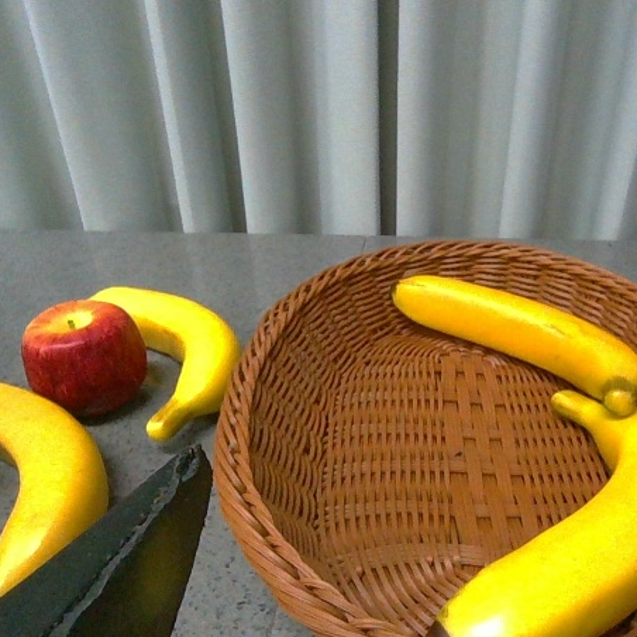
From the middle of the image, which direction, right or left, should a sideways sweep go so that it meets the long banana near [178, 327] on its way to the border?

left

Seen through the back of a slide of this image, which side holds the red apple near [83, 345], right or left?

right

